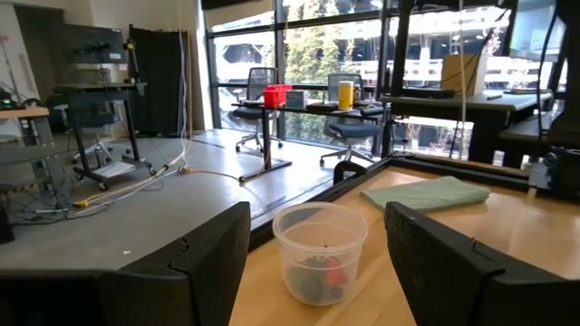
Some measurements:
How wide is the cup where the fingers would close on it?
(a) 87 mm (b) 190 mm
a
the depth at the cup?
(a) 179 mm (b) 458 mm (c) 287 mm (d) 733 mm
c
